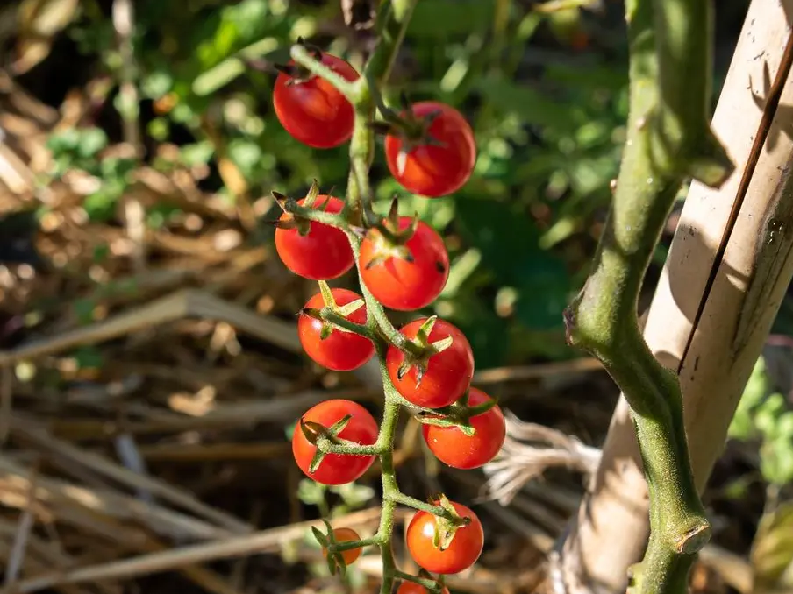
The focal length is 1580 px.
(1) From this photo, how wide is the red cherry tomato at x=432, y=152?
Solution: 0.019 m
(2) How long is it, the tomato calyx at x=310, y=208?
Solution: 0.017 m
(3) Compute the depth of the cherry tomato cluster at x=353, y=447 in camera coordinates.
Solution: 0.359 m
